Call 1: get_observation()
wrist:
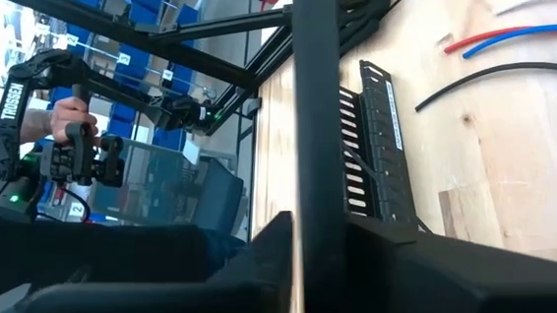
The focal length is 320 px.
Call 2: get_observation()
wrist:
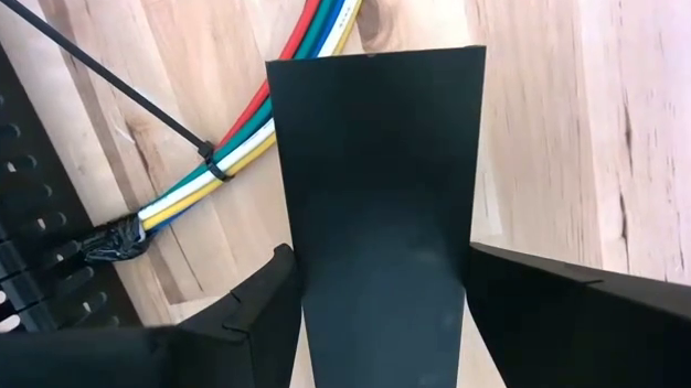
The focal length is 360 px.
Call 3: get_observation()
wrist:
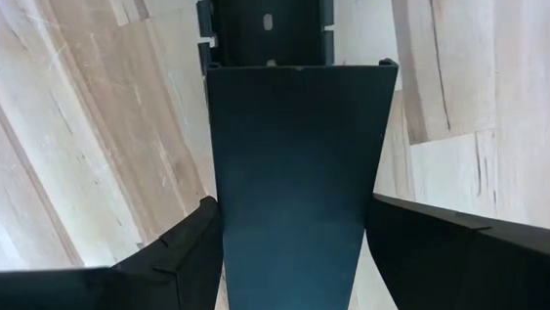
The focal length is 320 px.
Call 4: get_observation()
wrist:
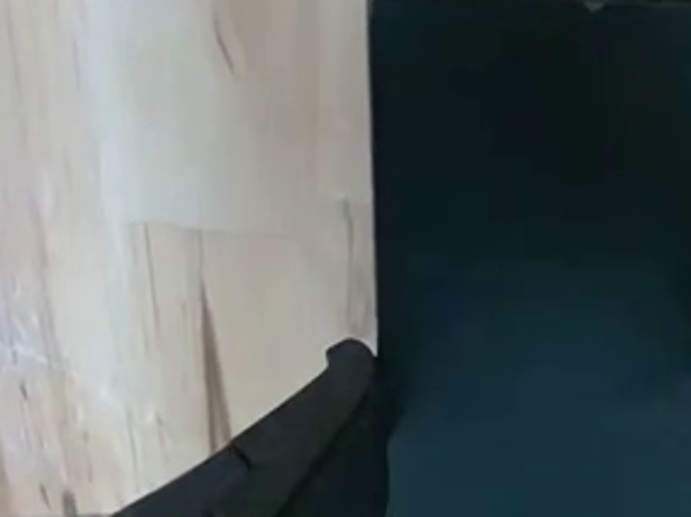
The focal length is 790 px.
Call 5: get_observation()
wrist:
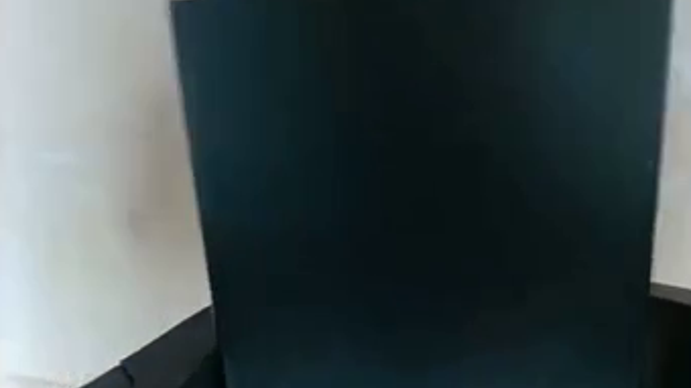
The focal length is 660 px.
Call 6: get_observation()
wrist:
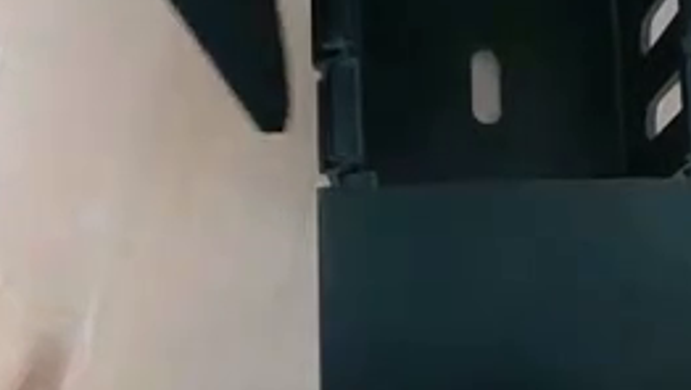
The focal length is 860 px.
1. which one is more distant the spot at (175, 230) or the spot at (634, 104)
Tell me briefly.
The spot at (175, 230).
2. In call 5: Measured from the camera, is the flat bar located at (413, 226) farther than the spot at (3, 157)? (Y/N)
N
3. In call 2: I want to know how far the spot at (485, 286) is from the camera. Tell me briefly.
The spot at (485, 286) sits about 91 mm away.
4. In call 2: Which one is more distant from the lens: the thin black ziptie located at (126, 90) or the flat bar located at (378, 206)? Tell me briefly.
The more distant is the thin black ziptie.
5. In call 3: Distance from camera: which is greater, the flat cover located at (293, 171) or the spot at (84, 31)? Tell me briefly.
My answer is the spot at (84, 31).
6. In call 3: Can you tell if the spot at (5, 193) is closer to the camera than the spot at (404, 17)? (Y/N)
N
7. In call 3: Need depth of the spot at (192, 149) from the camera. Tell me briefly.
The depth is 182 mm.
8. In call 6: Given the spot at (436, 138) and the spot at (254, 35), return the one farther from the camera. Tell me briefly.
I'd go with the spot at (436, 138).
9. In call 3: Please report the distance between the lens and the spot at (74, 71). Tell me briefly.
I'd estimate 170 mm.
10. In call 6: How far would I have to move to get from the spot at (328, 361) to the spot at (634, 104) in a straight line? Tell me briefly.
Just about 66 mm.
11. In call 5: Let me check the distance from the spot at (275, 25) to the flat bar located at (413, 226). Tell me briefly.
Around 25 mm.
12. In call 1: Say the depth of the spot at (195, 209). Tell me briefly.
Roughly 2106 mm.
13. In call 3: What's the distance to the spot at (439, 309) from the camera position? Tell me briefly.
76 mm or so.
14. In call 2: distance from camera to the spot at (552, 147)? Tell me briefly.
Somewhere near 158 mm.
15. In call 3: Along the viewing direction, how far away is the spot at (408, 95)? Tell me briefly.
The camera is 166 mm from the spot at (408, 95).
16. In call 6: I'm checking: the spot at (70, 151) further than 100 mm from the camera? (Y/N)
Y
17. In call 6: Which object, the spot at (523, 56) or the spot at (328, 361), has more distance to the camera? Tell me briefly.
It would be the spot at (523, 56).
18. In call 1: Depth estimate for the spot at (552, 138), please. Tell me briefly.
Its depth is about 227 mm.
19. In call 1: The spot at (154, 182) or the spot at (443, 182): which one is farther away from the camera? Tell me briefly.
The spot at (154, 182), by depth.
